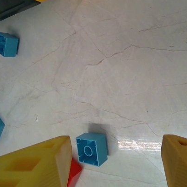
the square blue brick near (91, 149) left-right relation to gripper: left
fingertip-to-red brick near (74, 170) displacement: 0.05 m left / 0.15 m down / 0.09 m forward
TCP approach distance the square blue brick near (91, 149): 0.09 m
